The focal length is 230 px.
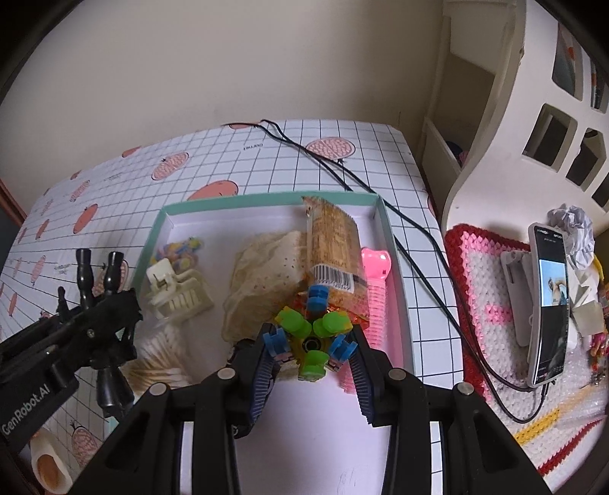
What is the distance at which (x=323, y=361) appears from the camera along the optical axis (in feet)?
0.258

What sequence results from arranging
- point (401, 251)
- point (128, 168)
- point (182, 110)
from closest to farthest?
point (401, 251)
point (128, 168)
point (182, 110)

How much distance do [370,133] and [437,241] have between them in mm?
215

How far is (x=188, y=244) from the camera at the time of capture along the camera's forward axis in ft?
0.629

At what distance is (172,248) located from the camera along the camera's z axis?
183mm

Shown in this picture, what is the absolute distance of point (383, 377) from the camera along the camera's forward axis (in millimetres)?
74

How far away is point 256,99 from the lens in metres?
0.369

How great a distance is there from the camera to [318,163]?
0.278 metres

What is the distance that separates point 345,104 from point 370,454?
1.694 ft

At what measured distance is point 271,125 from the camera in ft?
1.106

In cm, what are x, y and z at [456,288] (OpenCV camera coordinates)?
(13.7, 1.8, 18.7)

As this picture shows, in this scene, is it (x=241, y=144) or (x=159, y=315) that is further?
(x=241, y=144)

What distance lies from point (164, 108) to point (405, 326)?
0.597 meters

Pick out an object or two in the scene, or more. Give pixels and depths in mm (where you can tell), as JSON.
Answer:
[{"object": "pastel hair tie", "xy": [179, 249]}, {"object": "white hair clip", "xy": [177, 291], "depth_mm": 153}, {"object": "crocheted mat", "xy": [483, 267], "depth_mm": 204}, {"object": "pink comb", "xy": [375, 282], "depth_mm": 167}, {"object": "phone", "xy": [548, 308]}, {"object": "cream perforated cloth", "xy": [263, 274], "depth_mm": 144}]

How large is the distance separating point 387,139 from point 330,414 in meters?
0.361

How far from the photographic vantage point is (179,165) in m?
0.301

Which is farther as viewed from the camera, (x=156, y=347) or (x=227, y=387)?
(x=156, y=347)

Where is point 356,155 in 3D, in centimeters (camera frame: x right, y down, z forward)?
(6.4, -15.3, 28.6)
